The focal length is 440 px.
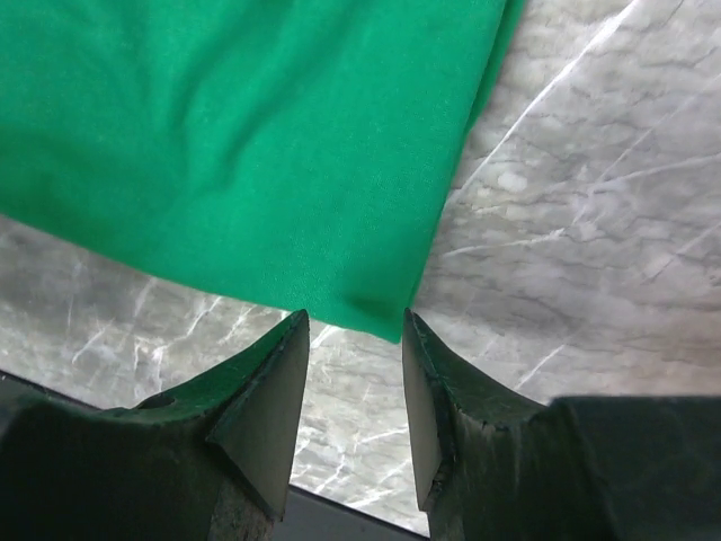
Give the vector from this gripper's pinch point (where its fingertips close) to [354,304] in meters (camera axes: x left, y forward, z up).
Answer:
(0.001, 0.037, 0.003)

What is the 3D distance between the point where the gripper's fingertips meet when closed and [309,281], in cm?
4.4

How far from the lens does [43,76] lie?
0.170m

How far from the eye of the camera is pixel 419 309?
19.0cm

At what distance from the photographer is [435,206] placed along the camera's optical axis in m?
0.163

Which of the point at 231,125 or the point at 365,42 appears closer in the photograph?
the point at 365,42

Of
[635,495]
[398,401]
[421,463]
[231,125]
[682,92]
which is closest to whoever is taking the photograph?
[635,495]

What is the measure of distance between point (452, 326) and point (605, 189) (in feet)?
0.259

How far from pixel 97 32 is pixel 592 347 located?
22.4 centimetres

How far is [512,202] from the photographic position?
162 millimetres

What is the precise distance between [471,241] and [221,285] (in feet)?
0.365

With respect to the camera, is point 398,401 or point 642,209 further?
point 398,401

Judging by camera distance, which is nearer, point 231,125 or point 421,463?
point 421,463

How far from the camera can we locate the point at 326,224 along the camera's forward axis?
17.4 cm

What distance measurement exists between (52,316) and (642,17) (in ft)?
0.982

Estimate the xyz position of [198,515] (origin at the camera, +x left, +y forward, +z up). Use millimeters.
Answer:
(25, 65, -36)

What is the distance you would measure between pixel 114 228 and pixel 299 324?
0.116 m

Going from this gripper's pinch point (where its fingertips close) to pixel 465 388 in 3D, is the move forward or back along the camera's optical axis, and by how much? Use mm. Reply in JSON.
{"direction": "back", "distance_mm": 65}

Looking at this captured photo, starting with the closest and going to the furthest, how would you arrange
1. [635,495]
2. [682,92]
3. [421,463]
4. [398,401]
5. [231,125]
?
[635,495] → [421,463] → [682,92] → [231,125] → [398,401]

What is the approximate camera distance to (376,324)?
0.616ft

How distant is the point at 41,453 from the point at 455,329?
0.550ft

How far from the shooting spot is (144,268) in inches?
8.07

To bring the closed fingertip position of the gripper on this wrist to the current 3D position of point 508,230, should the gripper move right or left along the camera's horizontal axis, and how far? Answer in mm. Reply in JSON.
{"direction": "right", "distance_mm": 58}

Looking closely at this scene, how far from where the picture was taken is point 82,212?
0.639ft

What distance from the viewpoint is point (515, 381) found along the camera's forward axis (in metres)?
0.195

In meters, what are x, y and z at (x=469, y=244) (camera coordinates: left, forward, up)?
(-0.039, 0.173, 0.009)

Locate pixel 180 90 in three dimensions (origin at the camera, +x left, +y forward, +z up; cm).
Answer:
(6.9, 16.2, 6.5)
